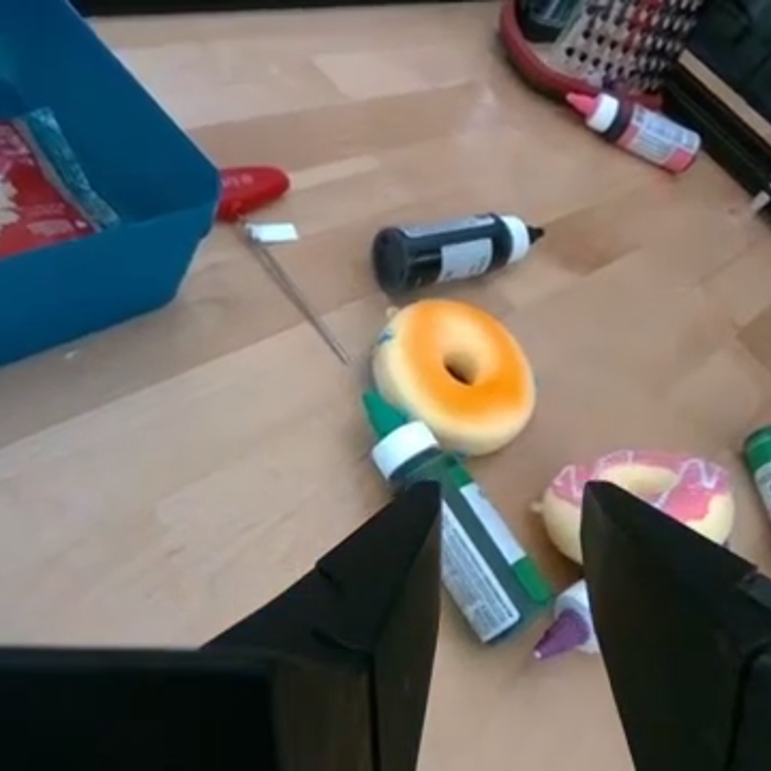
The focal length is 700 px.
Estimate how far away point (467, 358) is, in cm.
34.7
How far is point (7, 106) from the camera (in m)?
0.34
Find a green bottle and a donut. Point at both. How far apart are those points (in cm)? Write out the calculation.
Green bottle: at (493, 579), depth: about 27.3 cm
Donut: at (450, 365), depth: about 34.6 cm
Offset in the image plane: about 8.9 cm
Depth offset = 34.6 - 27.3 = 7.3 cm
Straight-line distance = sqrt(offset in the image plane^2 + depth offset^2) = sqrt(8.9^2 + 7.3^2) = 11.5 cm
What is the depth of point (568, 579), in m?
0.32
